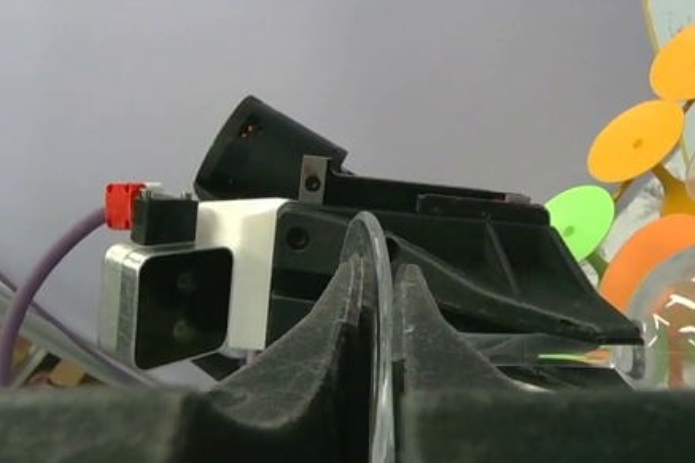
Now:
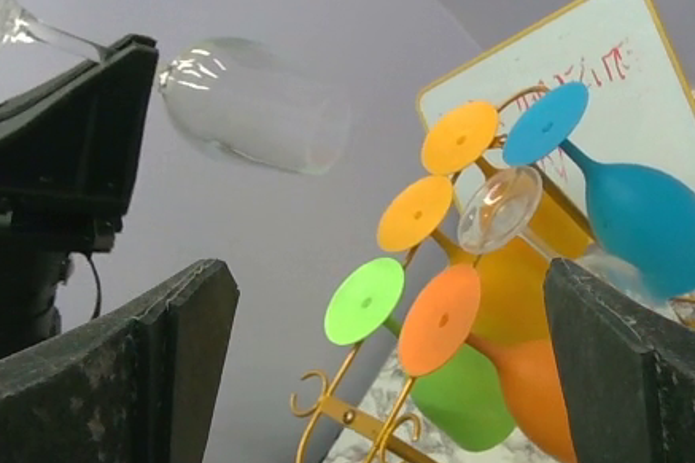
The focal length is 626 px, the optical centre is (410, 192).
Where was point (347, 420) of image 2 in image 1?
hidden
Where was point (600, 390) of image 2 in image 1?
on the gripper
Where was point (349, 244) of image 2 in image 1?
[548, 145]
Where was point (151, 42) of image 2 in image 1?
moved
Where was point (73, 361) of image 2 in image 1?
on the gripper
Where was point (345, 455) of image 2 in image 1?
hidden
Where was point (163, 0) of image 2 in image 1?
out of view
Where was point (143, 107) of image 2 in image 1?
moved
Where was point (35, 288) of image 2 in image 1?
moved
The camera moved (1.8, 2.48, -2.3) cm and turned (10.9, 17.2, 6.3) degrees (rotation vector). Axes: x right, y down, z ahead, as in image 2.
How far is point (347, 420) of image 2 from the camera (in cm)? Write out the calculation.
Match in image 1: hidden, so can't triangulate
Depth ~ 39.2 cm
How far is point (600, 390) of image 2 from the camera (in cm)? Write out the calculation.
Match in image 1: it moves with the camera, so can't triangulate
Depth ~ 10.5 cm
